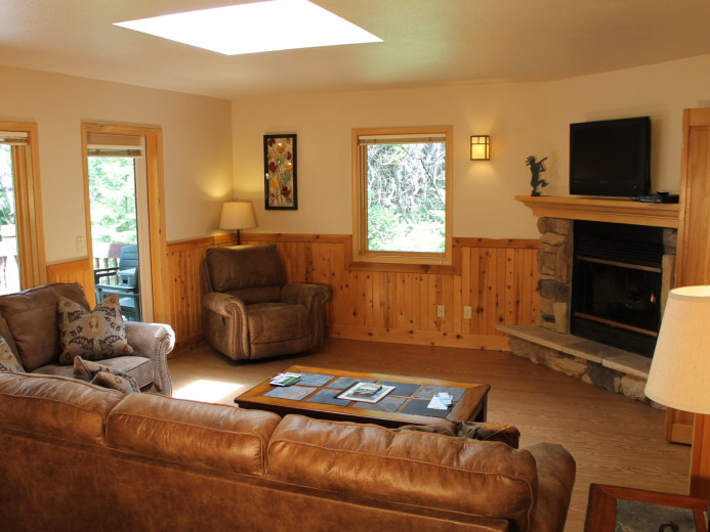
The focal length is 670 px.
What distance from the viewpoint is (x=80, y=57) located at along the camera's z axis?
4248 mm

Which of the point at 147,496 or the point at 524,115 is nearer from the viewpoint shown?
the point at 147,496

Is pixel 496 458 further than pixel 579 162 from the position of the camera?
No

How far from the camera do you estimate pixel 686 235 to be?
3.83m

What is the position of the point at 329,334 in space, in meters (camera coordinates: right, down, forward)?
(-0.26, 0.69, 6.84)

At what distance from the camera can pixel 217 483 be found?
208cm

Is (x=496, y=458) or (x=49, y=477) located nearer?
(x=496, y=458)

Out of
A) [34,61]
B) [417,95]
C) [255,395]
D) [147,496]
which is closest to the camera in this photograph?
[147,496]

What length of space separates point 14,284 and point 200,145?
7.66 feet

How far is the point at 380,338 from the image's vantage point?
21.8 feet

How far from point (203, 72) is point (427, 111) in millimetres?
2216

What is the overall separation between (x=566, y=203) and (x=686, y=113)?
1.67 metres

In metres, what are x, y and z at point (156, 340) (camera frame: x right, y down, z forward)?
(-1.31, 0.49, 4.39)

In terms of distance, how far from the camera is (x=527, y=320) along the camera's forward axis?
242 inches

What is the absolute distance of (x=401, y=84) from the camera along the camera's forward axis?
593cm

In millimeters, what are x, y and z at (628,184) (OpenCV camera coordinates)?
(2009, -599, 5005)

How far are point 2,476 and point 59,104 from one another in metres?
3.22

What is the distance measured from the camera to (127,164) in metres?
5.81

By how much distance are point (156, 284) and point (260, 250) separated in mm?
1081

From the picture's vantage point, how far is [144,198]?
233 inches

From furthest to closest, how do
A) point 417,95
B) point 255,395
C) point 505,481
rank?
point 417,95, point 255,395, point 505,481

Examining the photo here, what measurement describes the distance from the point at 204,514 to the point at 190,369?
3.69 m

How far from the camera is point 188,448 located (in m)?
2.12
